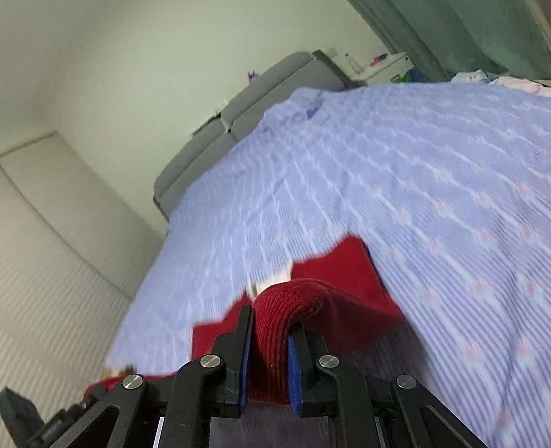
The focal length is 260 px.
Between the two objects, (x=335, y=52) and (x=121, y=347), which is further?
(x=335, y=52)

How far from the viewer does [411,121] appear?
0.48 m

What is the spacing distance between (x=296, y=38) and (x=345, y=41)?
15.21 inches

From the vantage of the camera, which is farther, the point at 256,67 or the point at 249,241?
the point at 256,67

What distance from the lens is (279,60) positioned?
5.651 ft

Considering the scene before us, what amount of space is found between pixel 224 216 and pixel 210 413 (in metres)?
0.87

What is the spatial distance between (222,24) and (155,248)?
2.06m

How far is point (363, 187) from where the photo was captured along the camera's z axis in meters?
0.44

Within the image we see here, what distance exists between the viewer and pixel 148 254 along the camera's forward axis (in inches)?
83.45

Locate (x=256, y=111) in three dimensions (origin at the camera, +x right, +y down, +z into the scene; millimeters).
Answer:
(-125, -788, 1684)

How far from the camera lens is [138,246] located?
206.5cm

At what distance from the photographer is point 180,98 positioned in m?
1.83

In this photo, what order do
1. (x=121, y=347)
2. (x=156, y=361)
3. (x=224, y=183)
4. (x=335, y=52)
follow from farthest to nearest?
(x=335, y=52) → (x=224, y=183) → (x=121, y=347) → (x=156, y=361)

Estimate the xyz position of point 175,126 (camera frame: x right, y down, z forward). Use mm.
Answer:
(-818, -822, 1928)

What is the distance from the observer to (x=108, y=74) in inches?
64.72

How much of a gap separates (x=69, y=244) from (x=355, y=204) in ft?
6.41

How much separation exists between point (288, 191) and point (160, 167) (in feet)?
5.89

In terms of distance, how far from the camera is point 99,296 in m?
1.47

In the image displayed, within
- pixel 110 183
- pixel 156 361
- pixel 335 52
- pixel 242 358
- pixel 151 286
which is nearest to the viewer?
pixel 242 358

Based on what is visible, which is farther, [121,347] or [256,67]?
[256,67]

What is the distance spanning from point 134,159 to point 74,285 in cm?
120.8

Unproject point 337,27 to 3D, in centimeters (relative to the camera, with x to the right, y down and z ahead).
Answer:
(49.9, -155.3, 155.2)

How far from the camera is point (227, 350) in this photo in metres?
0.08
